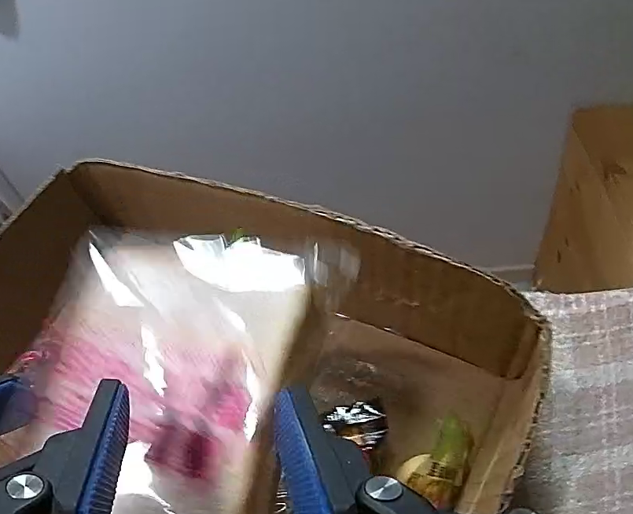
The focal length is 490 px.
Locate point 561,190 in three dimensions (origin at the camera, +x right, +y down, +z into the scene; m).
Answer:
(0.405, -0.106, 0.713)

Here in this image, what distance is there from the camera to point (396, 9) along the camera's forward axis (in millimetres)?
513

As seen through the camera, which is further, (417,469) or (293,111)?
(293,111)

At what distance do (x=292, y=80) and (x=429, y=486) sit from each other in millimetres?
538

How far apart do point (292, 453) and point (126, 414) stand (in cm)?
4.1

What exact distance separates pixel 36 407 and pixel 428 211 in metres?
0.734

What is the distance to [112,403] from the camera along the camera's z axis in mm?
98

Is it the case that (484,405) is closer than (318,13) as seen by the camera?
Yes

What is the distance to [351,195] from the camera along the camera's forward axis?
76.3 centimetres

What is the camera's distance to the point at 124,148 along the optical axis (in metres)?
0.678

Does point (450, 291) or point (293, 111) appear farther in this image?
point (293, 111)

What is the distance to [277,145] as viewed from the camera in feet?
2.234

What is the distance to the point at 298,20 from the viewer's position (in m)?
0.524

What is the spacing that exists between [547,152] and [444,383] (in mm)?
619

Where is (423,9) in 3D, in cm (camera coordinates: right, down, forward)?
(14.1, -28.6, 51.3)

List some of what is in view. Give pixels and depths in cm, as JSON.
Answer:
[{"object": "wooden stand", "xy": [609, 200], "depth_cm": 54.4}]

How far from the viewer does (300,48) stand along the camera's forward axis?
1.821ft

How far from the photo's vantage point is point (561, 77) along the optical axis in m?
0.580
